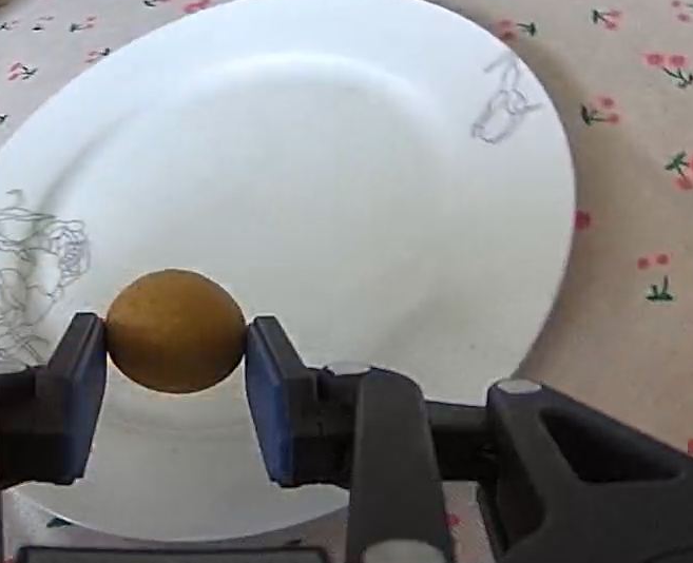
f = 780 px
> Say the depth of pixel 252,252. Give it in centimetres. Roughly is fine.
23 centimetres.
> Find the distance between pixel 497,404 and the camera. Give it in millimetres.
The camera is 94 millimetres from pixel 497,404.
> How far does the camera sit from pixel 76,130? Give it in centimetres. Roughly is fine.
About 27 centimetres from the camera.
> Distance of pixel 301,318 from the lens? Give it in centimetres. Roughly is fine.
It's 22 centimetres away.
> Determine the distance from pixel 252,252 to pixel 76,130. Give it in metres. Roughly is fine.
roughly 0.09 metres
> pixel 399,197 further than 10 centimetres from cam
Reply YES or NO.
YES.
